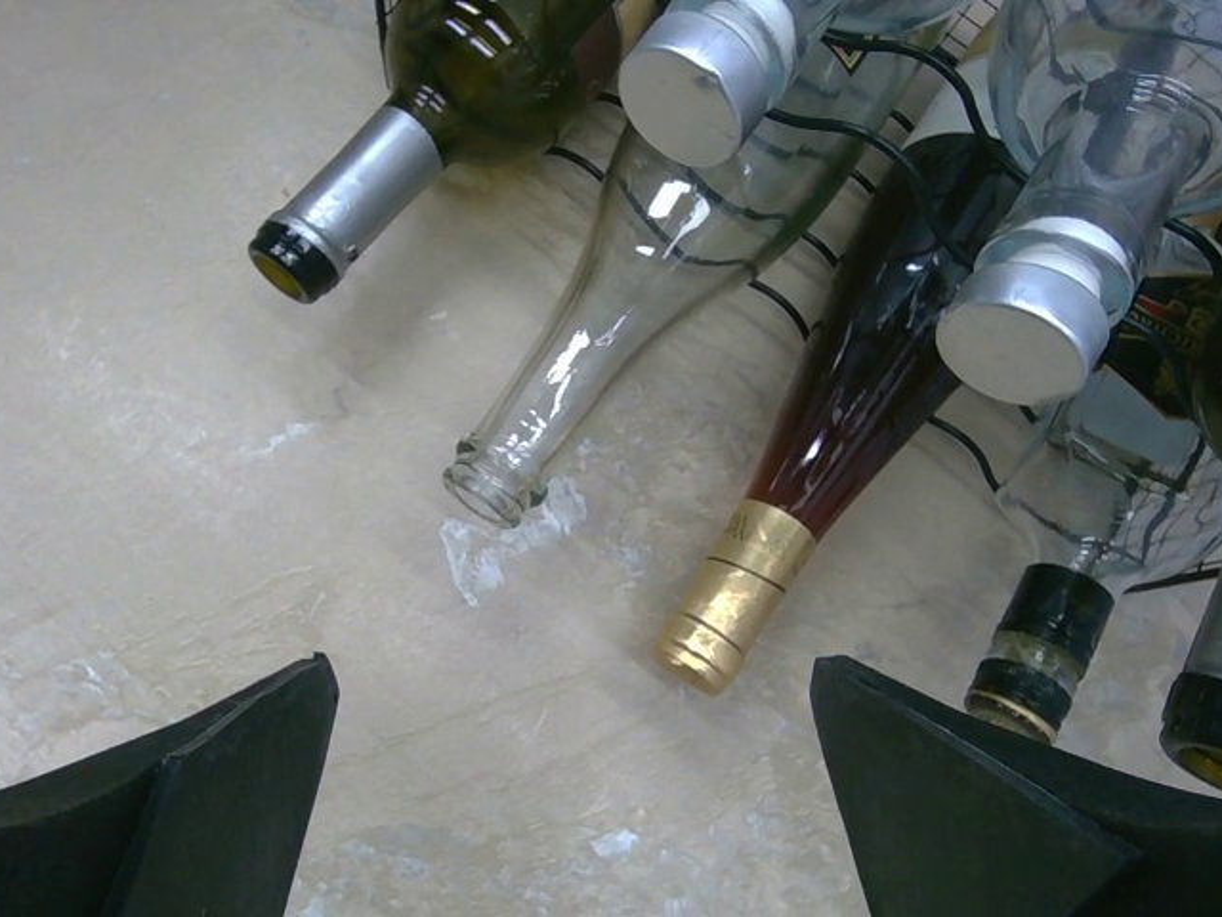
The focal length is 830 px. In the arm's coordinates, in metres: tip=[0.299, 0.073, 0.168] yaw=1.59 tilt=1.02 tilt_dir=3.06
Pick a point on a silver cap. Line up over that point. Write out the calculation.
Silver cap: at (1024, 333)
Going straight down, the gripper lands at: (502, 692)
Offset right in the picture ~ 0.098 m
Offset up in the picture ~ 0.070 m
Picture right, in the arm's axes = (cos(yaw), sin(yaw)) = (cos(1.59), sin(1.59)) = (-0.019, 1.000)
Picture up, in the arm's axes = (-sin(yaw), cos(yaw)) = (-1.000, -0.019)
Move = offset right * picture right + offset up * picture up = 0.098 * (-0.019, 1.000) + 0.070 * (-1.000, -0.019) = (-0.072, 0.097) m
New position = tip + move = (0.299, 0.073) + (-0.072, 0.097) = (0.227, 0.170) m
Distance to move = sqrt((-0.072)**2 + 0.097**2) = 0.121 m
Lined up already (within 0.02 m)? 0.121 >= 0.02, so no
